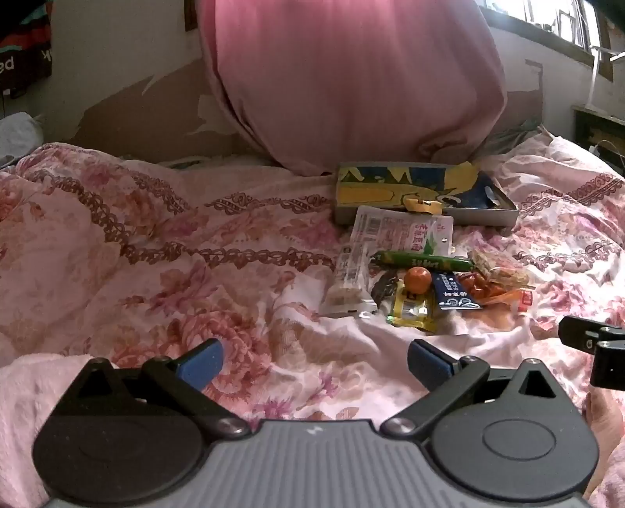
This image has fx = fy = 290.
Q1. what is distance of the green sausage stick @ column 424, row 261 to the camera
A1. 14.7 in

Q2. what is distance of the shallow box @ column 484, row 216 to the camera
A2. 18.0 in

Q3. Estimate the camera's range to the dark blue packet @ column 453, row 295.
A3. 11.8 in

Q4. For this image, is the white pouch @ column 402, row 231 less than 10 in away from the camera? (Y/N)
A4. N

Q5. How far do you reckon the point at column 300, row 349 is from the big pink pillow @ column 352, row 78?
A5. 29.6 in

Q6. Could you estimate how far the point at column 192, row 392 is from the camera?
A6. 2.9 in

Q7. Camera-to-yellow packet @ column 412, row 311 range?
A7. 12.8 in

